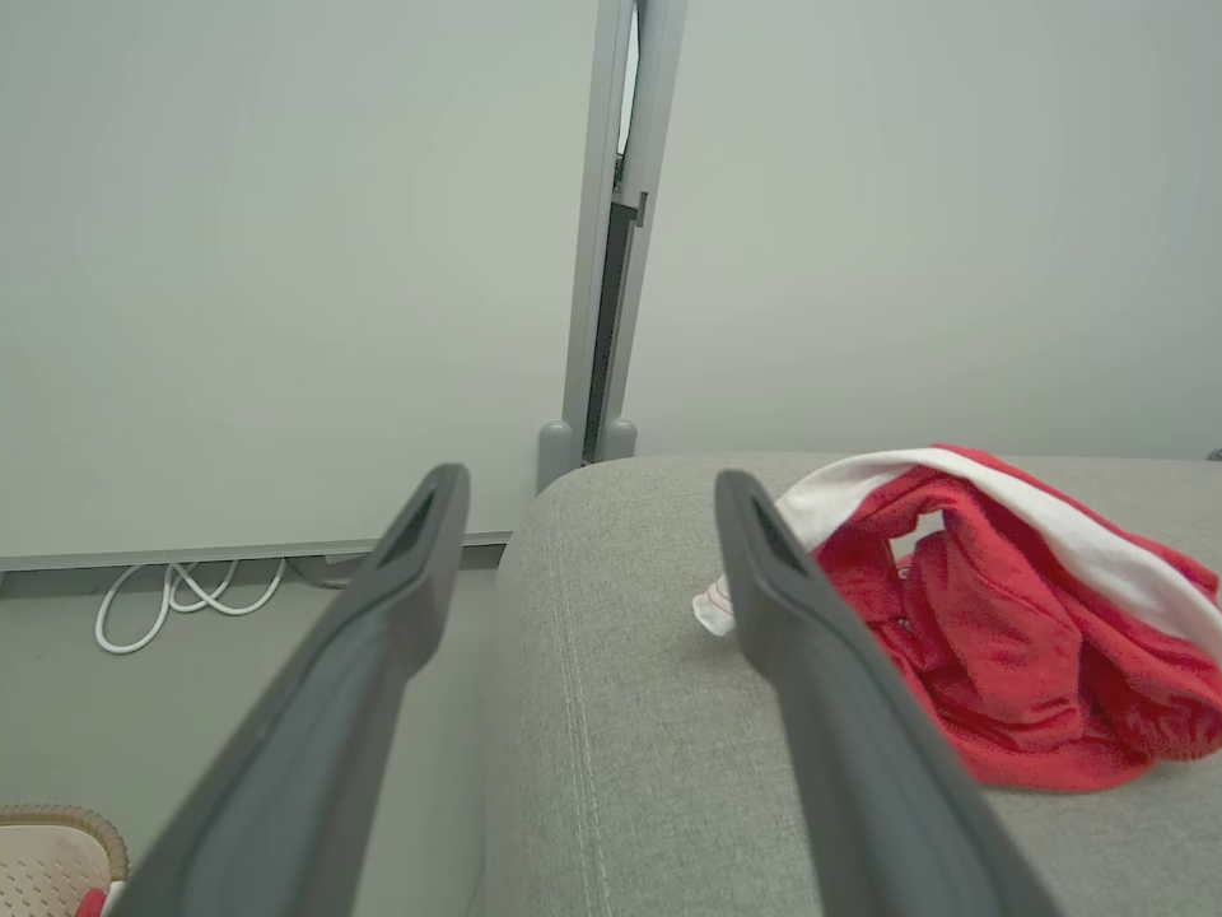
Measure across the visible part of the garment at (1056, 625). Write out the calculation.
Physical size ~ 15.4 cm
Edges: (925, 448), (1155, 758)
Size in pixels = sqrt((1155 - 925)**2 + (758 - 448)**2) = 386 px
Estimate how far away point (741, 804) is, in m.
0.238
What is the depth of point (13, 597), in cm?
71.5
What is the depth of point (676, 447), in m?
0.786
